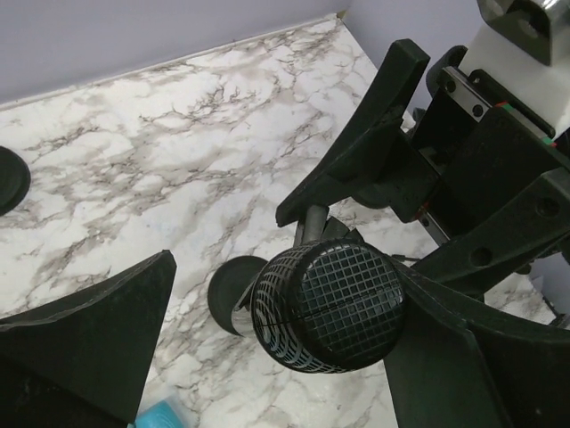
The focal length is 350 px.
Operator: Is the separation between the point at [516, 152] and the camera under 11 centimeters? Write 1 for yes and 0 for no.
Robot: 0
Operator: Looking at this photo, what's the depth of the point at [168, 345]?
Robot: Approximately 44.6 centimeters
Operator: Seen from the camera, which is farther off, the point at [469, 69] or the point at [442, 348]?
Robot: The point at [469, 69]
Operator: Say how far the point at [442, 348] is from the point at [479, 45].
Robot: Approximately 15.3 centimeters
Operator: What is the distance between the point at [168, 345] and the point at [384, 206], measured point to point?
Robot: Approximately 39.3 centimeters
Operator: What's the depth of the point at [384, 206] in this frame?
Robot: Approximately 59.0 centimeters
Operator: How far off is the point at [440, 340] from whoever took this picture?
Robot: Approximately 8.0 centimeters
